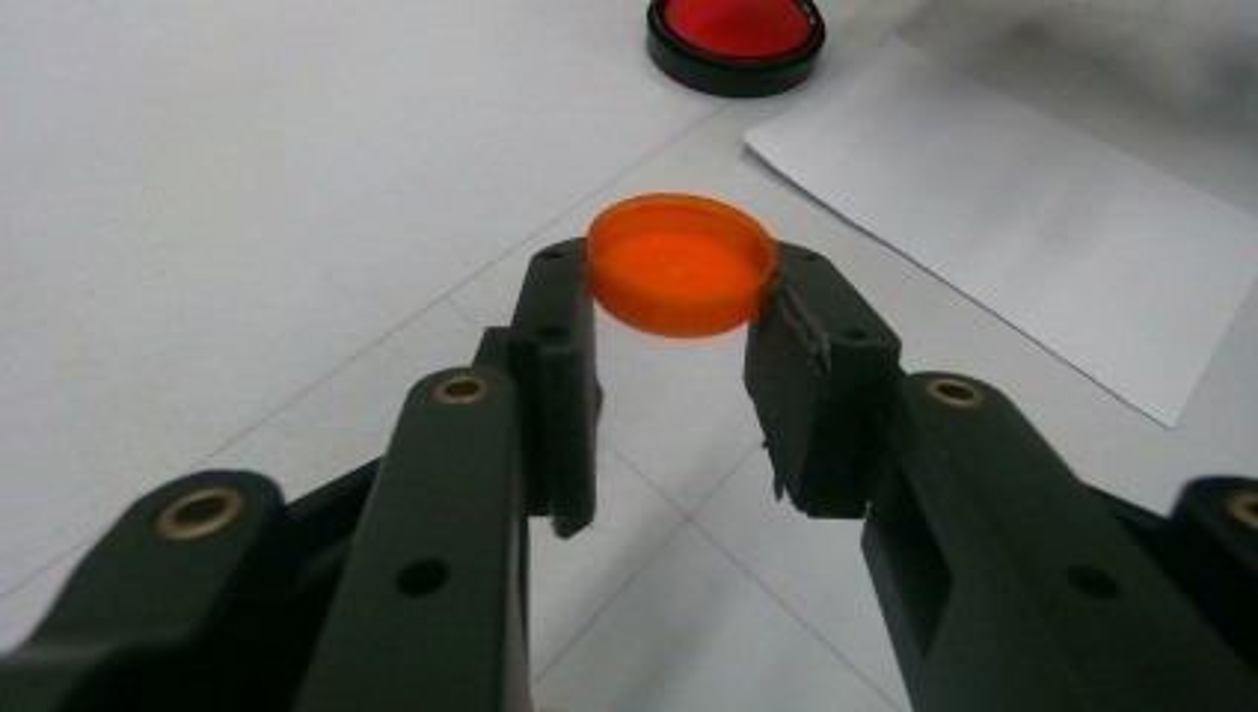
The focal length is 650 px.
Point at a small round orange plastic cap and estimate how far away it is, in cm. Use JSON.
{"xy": [683, 253], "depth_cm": 11.2}
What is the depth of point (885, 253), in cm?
20.0
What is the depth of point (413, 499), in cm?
6.2
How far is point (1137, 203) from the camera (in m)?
0.218
